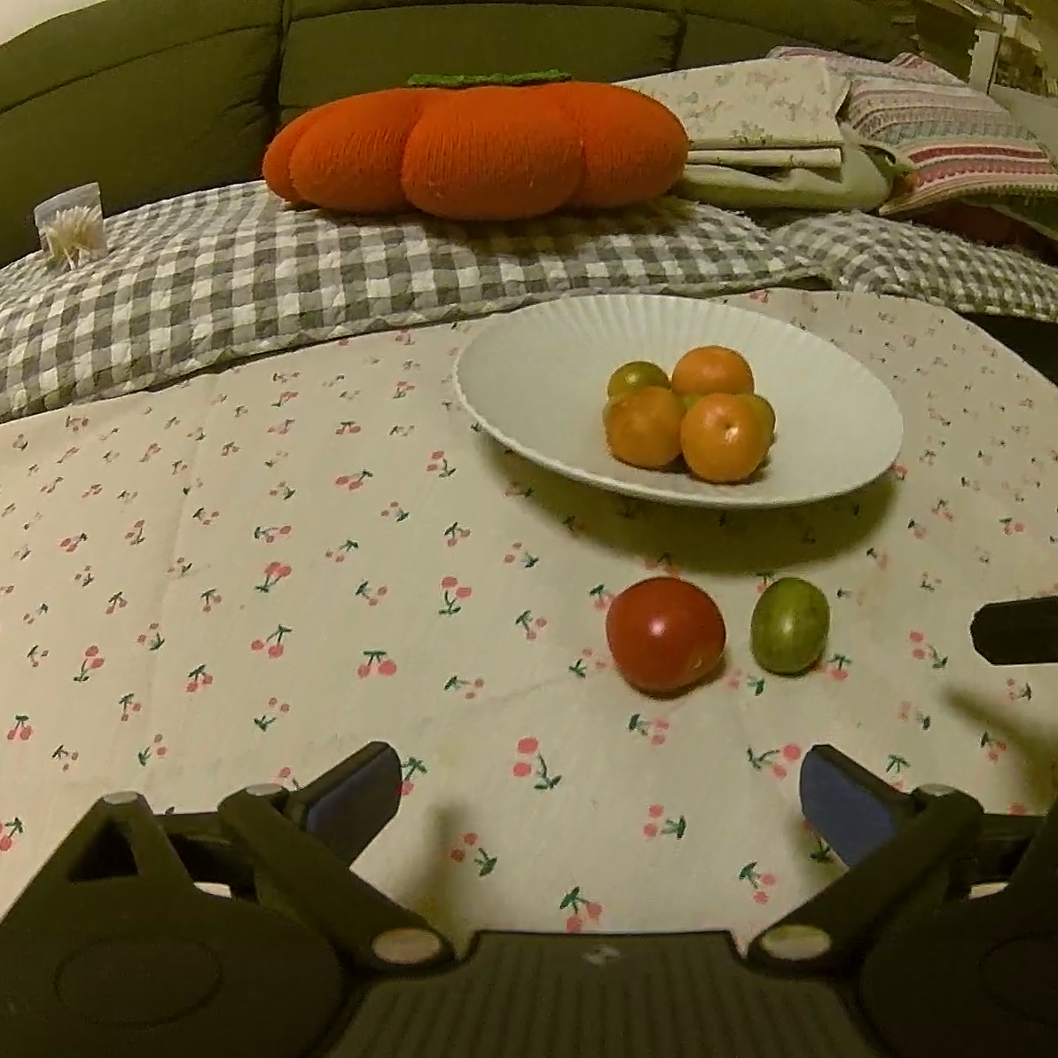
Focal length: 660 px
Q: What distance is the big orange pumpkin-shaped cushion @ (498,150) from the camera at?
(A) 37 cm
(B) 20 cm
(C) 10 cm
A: (A)
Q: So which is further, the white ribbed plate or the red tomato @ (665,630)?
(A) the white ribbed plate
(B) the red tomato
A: (A)
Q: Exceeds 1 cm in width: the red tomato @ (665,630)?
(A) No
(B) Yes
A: (B)
